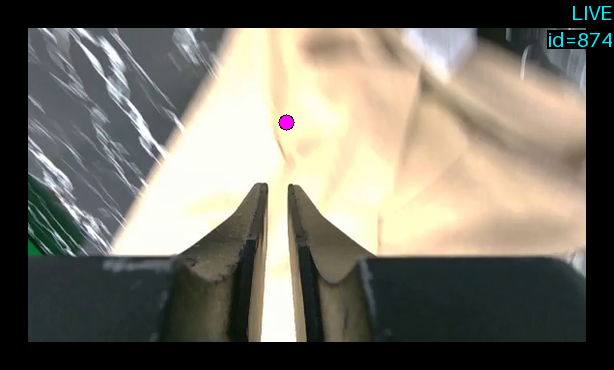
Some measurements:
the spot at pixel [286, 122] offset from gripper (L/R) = right by 6 mm
